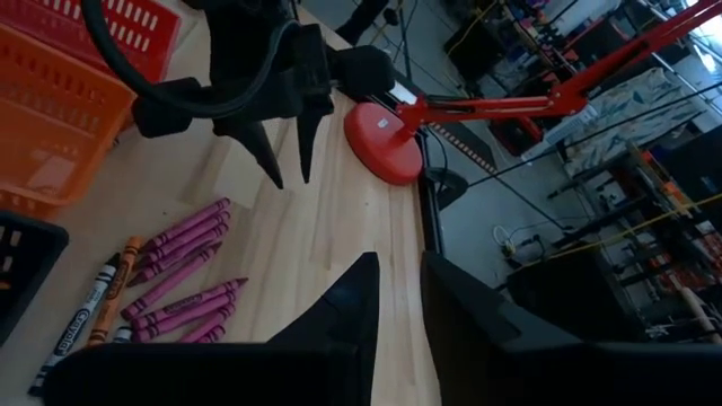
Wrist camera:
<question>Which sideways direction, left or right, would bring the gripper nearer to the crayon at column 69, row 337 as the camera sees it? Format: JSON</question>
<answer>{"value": "left"}</answer>
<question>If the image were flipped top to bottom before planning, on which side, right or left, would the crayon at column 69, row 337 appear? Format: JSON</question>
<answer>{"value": "left"}</answer>
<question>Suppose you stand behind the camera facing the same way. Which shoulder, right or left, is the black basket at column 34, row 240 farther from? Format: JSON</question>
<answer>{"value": "right"}</answer>
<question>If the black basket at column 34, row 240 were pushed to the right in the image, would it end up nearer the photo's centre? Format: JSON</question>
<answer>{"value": "yes"}</answer>
